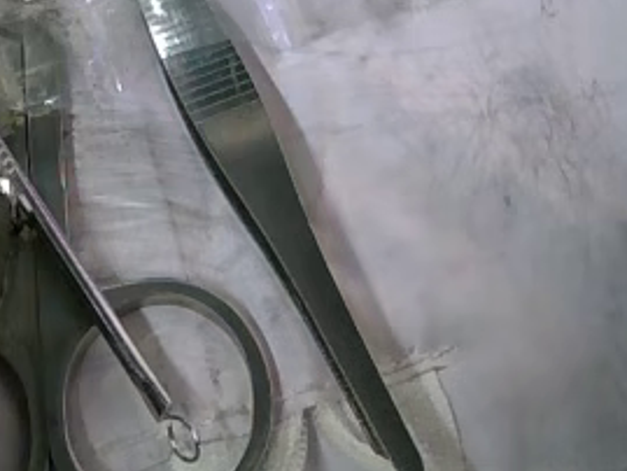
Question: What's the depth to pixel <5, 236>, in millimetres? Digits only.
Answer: 98

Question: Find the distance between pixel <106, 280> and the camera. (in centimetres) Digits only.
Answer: 10.4

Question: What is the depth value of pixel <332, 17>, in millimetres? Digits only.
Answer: 122

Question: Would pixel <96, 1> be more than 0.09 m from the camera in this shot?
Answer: Yes

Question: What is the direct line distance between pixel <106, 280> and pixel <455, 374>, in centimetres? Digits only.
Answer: 4.0

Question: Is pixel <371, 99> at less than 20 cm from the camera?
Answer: Yes

